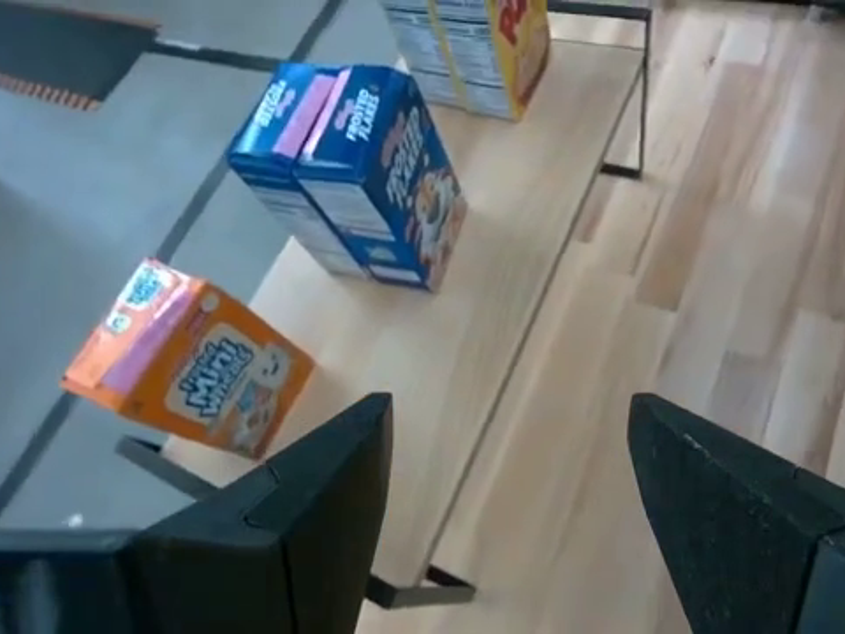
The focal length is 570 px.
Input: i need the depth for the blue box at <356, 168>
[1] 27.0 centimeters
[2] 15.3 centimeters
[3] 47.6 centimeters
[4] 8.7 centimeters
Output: [1]
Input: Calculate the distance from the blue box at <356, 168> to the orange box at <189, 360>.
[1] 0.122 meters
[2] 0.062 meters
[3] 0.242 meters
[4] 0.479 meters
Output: [1]
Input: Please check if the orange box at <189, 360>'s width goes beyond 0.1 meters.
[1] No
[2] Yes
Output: [1]
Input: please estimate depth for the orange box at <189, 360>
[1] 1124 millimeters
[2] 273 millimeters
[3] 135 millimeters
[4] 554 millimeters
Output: [2]
